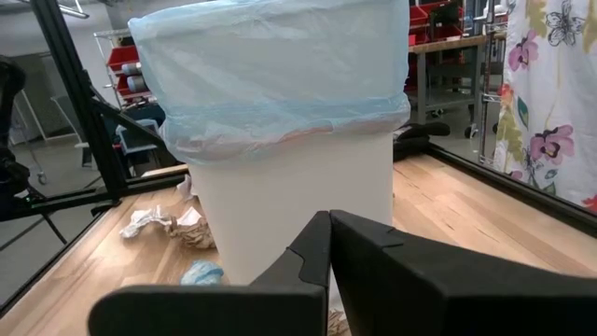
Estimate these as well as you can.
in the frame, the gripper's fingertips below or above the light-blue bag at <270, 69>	below
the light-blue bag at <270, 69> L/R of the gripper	left
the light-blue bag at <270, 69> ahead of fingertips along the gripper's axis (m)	0.13
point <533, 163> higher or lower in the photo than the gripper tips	higher
